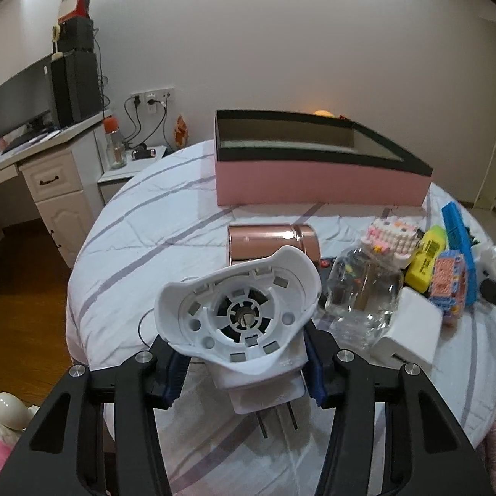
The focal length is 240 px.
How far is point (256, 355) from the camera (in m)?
0.078
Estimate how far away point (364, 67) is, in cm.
98.9
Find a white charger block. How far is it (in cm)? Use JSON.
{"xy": [409, 340], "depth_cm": 9.7}
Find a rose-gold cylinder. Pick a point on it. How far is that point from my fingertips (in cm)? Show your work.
Where the fingertips would meet: at (241, 312), depth ≈ 13.1 cm
Rose-gold cylinder: at (252, 242), depth ≈ 12.8 cm
Ahead = object depth − fingertip depth = 12.8 − 13.1 = -0.3 cm
Right of the fingertips ≈ 0.6 cm
Down from the fingertips ≈ -4.0 cm
Total distance = √(ahead² + right² + down²) = √((-0.3)² + 0.6² + (-4.0)²) = 4.1 cm
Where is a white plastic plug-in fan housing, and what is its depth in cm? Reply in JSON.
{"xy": [240, 317], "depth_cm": 8.9}
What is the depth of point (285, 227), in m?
0.138
